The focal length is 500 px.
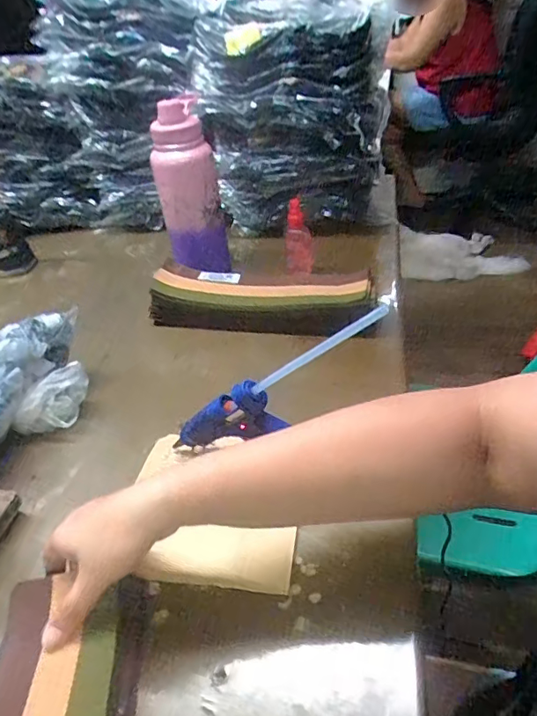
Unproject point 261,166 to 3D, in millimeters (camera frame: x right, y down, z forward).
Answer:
(-11, -321, 838)

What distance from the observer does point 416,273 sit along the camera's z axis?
2.161 metres

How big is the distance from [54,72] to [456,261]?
176.4 centimetres

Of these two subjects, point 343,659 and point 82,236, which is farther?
point 82,236

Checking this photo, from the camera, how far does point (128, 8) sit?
0.816 m

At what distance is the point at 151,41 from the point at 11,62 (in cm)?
38.6

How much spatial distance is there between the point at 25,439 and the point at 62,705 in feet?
1.034

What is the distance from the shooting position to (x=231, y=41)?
2.574 feet

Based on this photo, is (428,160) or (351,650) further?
(428,160)

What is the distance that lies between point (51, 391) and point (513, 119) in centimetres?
256.1

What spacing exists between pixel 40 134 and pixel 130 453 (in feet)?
2.392

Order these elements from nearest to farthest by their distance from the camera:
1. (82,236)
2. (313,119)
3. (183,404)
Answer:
(183,404) < (313,119) < (82,236)

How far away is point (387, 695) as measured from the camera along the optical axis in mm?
326

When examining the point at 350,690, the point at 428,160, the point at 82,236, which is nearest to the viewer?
the point at 350,690

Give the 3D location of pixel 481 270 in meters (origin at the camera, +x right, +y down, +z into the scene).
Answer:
(0.925, -0.381, 2.180)

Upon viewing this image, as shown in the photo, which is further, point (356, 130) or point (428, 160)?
point (428, 160)

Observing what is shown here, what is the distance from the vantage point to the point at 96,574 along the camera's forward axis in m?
0.329

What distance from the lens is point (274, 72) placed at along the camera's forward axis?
76.5 cm

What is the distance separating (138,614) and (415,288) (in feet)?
6.656

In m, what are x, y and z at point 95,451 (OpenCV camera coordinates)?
(-0.185, 0.100, 0.536)

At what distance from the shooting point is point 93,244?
108.4 centimetres

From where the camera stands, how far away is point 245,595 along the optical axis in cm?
38.7

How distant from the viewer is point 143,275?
1087 millimetres
